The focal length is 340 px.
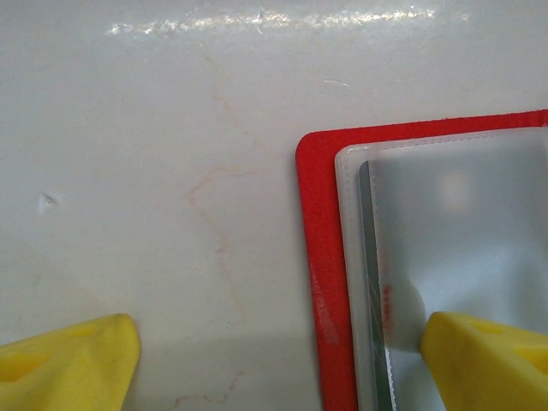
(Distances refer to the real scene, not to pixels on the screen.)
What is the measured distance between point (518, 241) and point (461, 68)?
0.054 m

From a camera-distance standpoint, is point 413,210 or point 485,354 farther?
point 413,210

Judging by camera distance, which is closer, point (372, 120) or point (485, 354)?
point (485, 354)

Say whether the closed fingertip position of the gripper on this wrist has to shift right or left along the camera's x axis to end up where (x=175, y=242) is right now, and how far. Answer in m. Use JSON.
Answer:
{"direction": "left", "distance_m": 0.029}

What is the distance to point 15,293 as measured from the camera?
0.302 feet

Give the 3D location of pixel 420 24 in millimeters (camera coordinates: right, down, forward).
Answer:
(44, -54, 100)

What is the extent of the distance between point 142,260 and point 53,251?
0.081 feet

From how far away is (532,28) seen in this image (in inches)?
4.00

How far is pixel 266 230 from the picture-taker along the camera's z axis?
96 millimetres

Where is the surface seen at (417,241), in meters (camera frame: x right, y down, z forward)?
(0.040, 0.010, 0.095)

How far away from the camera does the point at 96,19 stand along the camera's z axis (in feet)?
0.308

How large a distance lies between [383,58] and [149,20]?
0.224 feet

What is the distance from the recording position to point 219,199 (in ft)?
0.313

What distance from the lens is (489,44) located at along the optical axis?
101 mm

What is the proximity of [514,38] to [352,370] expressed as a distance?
111 mm

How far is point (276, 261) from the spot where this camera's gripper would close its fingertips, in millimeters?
19

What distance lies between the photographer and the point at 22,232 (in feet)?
0.303

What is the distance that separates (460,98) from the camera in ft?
0.328

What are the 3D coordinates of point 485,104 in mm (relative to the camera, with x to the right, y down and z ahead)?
(64, -30, 100)

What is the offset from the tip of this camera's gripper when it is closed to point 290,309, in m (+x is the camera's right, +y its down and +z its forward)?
(0.003, -0.005, 0.003)

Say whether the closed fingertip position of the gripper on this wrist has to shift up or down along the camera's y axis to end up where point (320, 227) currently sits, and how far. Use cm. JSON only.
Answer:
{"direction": "up", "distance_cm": 2.8}

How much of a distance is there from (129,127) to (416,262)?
89 mm

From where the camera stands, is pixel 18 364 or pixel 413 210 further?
pixel 413 210

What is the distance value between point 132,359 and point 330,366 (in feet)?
0.182

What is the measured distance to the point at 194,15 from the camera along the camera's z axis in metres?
0.095
